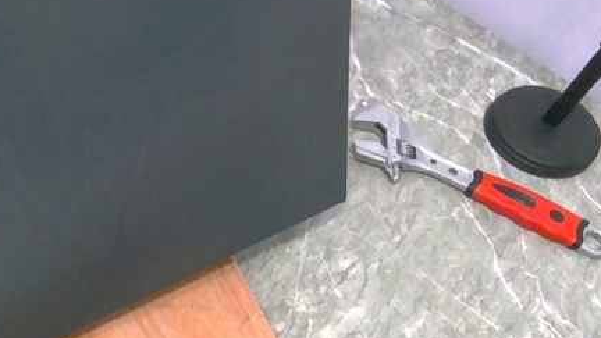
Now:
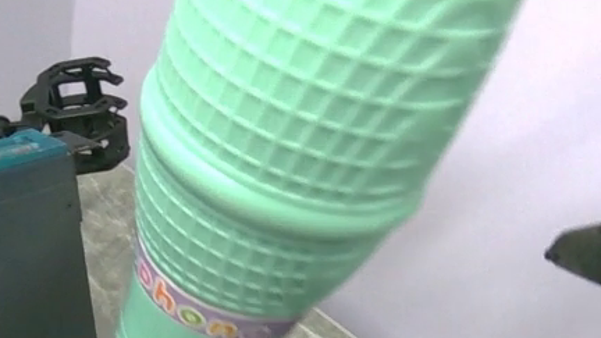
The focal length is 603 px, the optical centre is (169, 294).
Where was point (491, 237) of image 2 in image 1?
out of view
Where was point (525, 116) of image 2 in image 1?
out of view
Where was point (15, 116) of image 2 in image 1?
out of view
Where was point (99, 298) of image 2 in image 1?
hidden
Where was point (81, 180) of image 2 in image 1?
out of view
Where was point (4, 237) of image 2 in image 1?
out of view
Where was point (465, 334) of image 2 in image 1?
out of view
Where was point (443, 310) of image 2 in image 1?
out of view
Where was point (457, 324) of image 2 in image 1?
out of view
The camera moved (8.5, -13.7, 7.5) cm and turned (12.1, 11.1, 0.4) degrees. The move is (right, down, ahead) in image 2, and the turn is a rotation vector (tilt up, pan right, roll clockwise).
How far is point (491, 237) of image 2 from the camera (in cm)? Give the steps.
In image 1: out of view, so can't triangulate
Estimated depth ≈ 55.5 cm
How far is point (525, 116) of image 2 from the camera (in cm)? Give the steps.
In image 1: out of view, so can't triangulate
Estimated depth ≈ 48.6 cm
